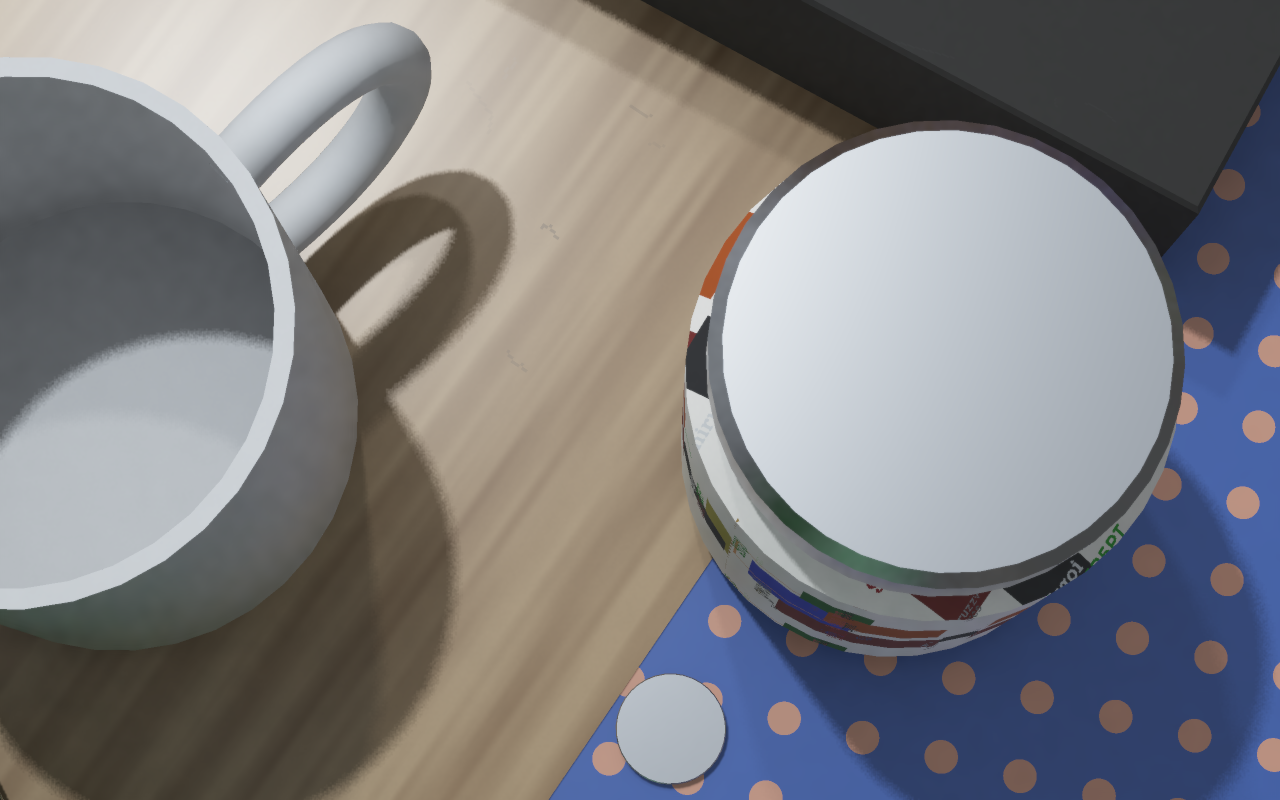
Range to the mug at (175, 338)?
45.7 cm

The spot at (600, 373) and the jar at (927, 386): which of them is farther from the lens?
The spot at (600, 373)

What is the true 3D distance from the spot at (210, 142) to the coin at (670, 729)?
13.3 cm

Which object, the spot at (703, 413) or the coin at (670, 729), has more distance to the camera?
The coin at (670, 729)

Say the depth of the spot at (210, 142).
38.4 cm

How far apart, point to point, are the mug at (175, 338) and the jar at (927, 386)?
15.7 cm

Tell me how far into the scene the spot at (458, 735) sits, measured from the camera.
45.0 cm

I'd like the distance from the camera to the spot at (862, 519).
35.5 cm

